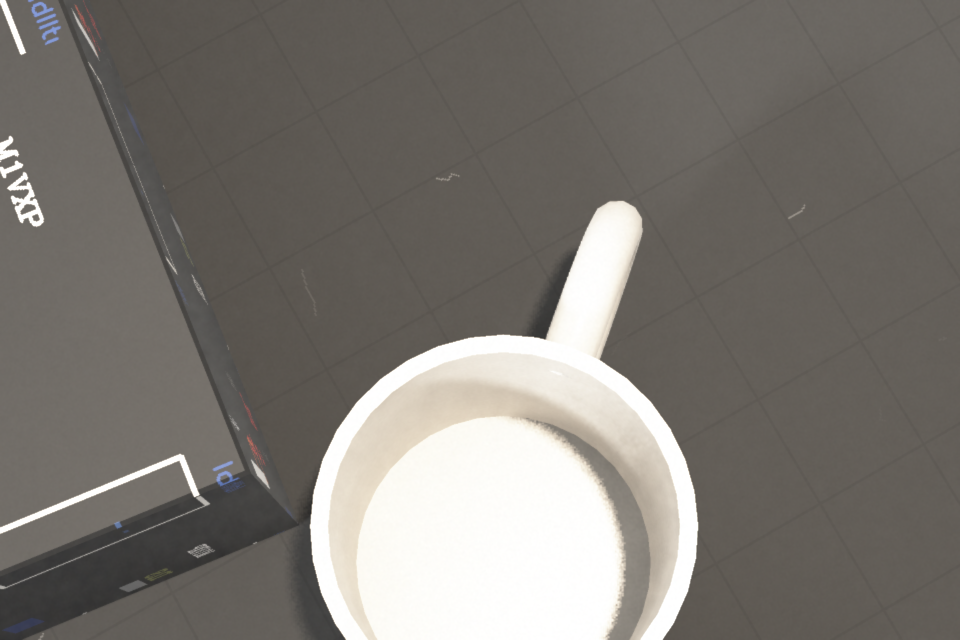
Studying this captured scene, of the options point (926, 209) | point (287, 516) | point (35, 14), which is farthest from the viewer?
point (926, 209)

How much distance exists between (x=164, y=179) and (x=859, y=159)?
15.2cm

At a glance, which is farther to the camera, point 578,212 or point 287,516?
point 578,212

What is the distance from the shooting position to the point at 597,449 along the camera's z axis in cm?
48.0

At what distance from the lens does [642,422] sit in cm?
40.3

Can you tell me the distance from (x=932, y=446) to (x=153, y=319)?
180mm

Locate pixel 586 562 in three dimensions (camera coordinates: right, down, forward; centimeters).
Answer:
(2.2, 5.1, 47.6)

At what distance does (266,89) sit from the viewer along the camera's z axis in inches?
19.69

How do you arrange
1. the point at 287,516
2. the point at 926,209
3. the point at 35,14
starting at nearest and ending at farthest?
the point at 35,14
the point at 287,516
the point at 926,209

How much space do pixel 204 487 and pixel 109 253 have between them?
0.045 metres

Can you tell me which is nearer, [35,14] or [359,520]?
[35,14]

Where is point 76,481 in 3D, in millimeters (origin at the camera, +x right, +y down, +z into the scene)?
(-69, 28, 389)

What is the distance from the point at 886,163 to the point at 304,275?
0.425 ft

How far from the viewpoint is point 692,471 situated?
0.484 m

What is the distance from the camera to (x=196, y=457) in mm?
389

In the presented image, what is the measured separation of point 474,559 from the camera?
1.563 feet

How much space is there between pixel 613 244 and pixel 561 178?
3.09 inches

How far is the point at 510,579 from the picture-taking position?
476 millimetres

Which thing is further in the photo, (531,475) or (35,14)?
(531,475)

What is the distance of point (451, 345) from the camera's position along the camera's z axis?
1.323 feet

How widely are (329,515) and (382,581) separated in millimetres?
79

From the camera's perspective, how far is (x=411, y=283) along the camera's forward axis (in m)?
0.492

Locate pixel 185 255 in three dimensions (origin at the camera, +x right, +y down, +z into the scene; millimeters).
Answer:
(-61, -13, 467)
